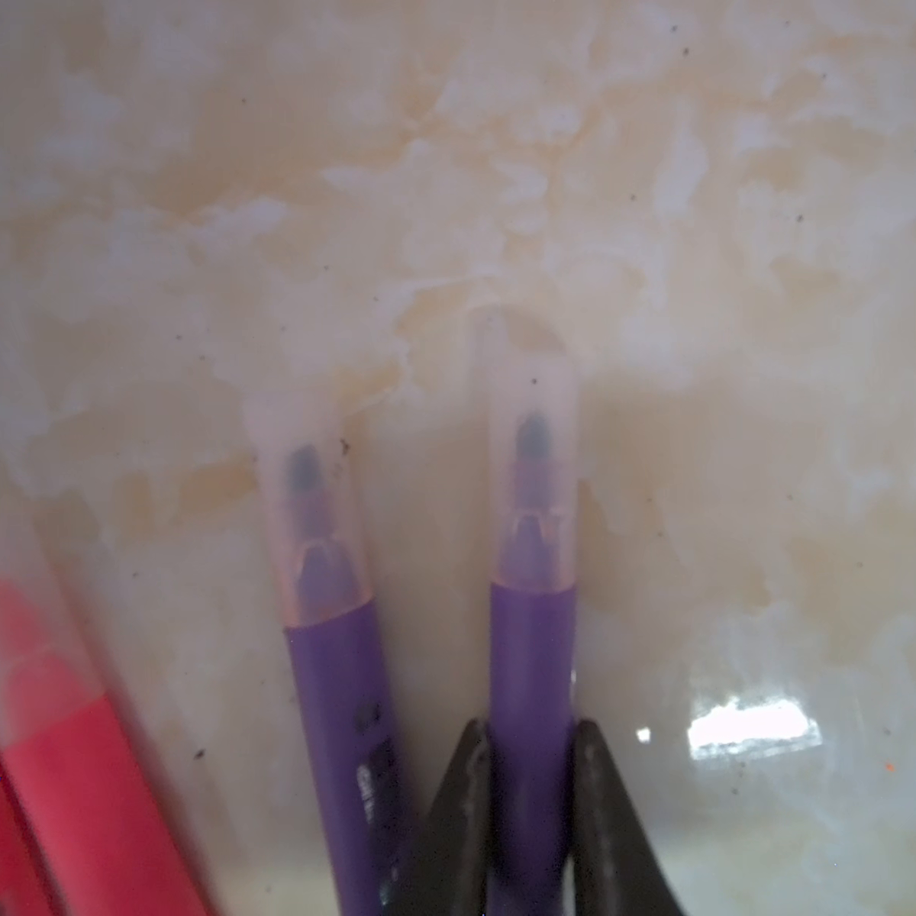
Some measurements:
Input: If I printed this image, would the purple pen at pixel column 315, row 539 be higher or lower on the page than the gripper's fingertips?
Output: Higher.
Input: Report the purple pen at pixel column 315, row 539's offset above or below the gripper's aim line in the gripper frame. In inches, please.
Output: 1.4 inches up.
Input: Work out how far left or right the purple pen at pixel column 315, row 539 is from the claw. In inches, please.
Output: 1.5 inches left.
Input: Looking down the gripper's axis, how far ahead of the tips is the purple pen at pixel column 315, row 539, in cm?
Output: Approximately 1.5 centimetres.
